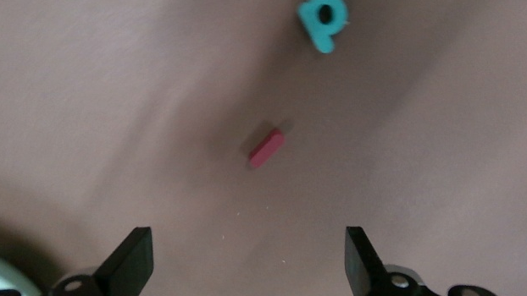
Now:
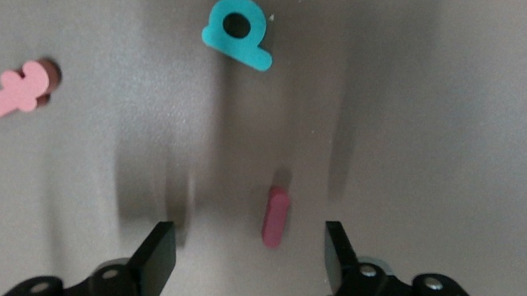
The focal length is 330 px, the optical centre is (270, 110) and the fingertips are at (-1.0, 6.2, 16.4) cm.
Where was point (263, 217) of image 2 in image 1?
[256, 145]
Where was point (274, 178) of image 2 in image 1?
[281, 123]
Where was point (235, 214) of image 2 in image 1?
[239, 132]
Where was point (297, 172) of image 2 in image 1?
[297, 128]
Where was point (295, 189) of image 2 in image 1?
[288, 137]
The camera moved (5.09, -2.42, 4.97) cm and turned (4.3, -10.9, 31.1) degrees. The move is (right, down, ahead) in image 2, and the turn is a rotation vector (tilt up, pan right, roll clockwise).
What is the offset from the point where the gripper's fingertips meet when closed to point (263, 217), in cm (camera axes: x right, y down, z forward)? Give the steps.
In image 1: (256, 145)
Lens distortion: small
Without the rotation = (256, 145) rotated by (-4.3, 10.9, -31.1) degrees = (344, 155)
Disparity in x = 344 - 263 = 81 px
Pixels from centre = 344 - 270 = 74 px
Depth = (focal length · move right - pixels from centre · move ahead) / disparity = (330 · 5.09 - 74 · 4.97) / 81 = (1679.7 - 367.78) / 81 = 1311.92 / 81 = 16.2 cm
Right of the camera = (x - centre x) · depth / focal length = (263 - 270) · 16.2 / 330 = -0.3 cm
Down from the camera = (y - centre y) · depth / focal length = (217 - 110) · 16.2 / 330 = 5.3 cm
Offset = (right, down, depth) - fingertips = (-0.3, 5.3, 16.2) - (-1.0, 6.2, 16.4) = (0.7, -0.9, -0.2) cm
Between the fingers? yes
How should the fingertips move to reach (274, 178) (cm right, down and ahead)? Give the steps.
In image 1: (281, 123)
Lens distortion: small
Without the rotation = (281, 123) rotated by (-4.3, 10.9, -31.1) degrees = (354, 123)
Disparity in x = 354 - 274 = 80 px
Pixels from centre = 354 - 270 = 84 px
Depth = (focal length · move right - pixels from centre · move ahead) / disparity = (330 · 5.09 - 84 · 4.97) / 80 = (1679.7 - 417.48) / 80 = 1262.22 / 80 = 15.8 cm
Right of the camera = (x - centre x) · depth / focal length = (274 - 270) · 15.8 / 330 = 0.2 cm
Down from the camera = (y - centre y) · depth / focal length = (178 - 110) · 15.8 / 330 = 3.3 cm
Offset = (right, down, depth) - fingertips = (0.2, 3.3, 15.8) - (-1.0, 6.2, 16.4) = (1.2, -2.9, -0.6) cm
Between the fingers? no
